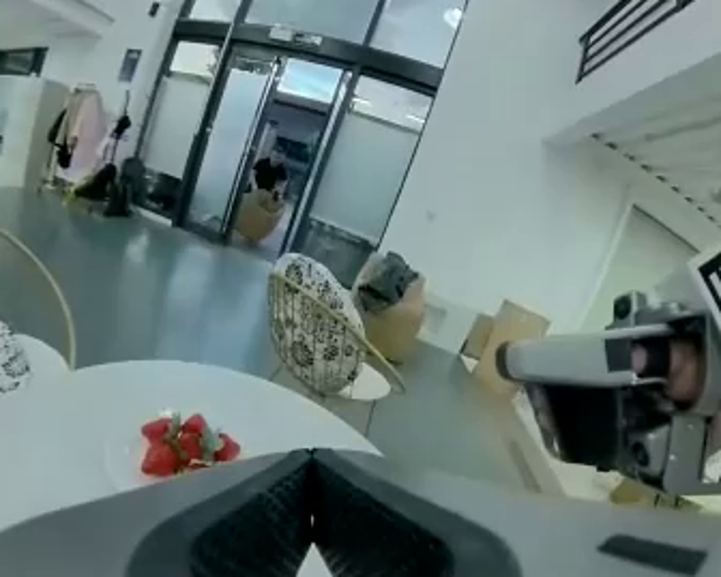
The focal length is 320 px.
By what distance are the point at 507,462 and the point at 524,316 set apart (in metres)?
1.75

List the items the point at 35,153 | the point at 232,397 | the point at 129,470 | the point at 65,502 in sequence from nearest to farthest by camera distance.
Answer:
the point at 65,502 < the point at 129,470 < the point at 232,397 < the point at 35,153

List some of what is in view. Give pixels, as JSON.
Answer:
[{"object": "table", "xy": [22, 487]}]

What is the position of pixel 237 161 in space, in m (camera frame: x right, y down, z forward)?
(-1.413, -1.507, 3.488)

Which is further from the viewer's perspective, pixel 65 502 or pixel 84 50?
pixel 84 50

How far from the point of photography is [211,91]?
3275 mm

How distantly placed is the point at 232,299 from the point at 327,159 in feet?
6.43

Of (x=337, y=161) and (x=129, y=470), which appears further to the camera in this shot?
(x=337, y=161)

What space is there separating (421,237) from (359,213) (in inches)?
30.38

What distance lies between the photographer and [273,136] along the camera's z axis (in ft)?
11.50

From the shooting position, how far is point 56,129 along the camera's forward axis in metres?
2.71

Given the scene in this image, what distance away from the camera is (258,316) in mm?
2488

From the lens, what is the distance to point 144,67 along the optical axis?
3.00 m

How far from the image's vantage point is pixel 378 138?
11.318ft

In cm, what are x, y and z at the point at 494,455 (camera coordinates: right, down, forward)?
(88.9, 106.6, 194.0)

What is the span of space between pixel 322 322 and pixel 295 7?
418.2cm

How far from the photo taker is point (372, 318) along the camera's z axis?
2467 millimetres

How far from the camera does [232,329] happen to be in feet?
7.06
